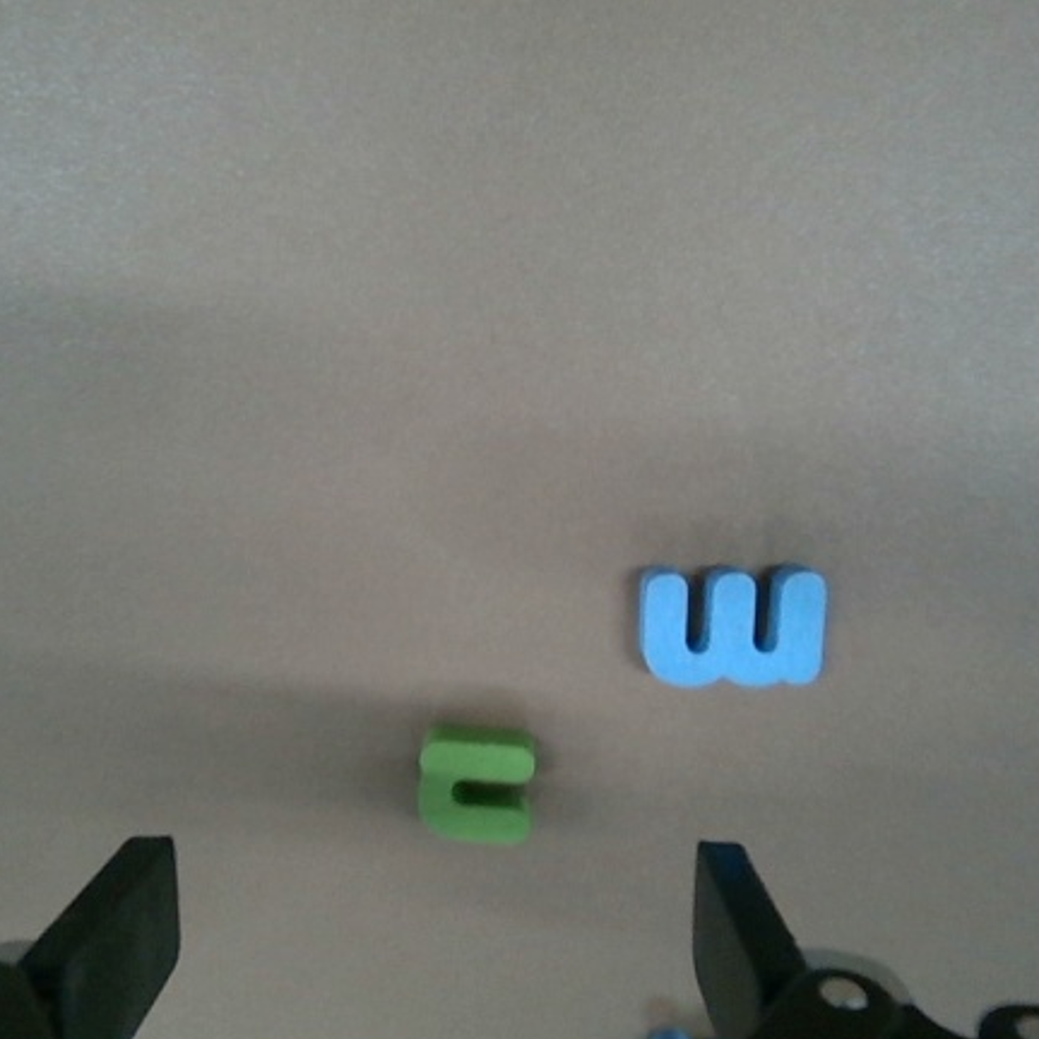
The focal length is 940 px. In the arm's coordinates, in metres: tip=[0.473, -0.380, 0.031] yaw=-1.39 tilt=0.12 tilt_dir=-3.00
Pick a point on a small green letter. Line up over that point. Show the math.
Small green letter: at (477, 782)
Where the gripper would land: (445, 807)
Gap right in the picture ≈ 0.006 m
Gap up in the picture ≈ 0.002 m
Picture right, in the arm's axes = (cos(yaw), sin(yaw)) = (cos(-1.39), sin(-1.39)) = (0.180, -0.984)
Picture up, in the arm's axes = (-sin(yaw), cos(yaw)) = (0.984, 0.180)
Move = gap right · picture right + gap up · picture up = 0.006 · (0.180, -0.984) + 0.002 · (0.984, 0.180) = (0.003, -0.006) m
New position = tip + move = (0.473, -0.380) + (0.003, -0.006) = (0.476, -0.386) m
Length of the move = √(0.003² + (-0.006)²) = 0.007 m
Already lined up (within 0.02 m)? 0.007 < 0.02, so yes
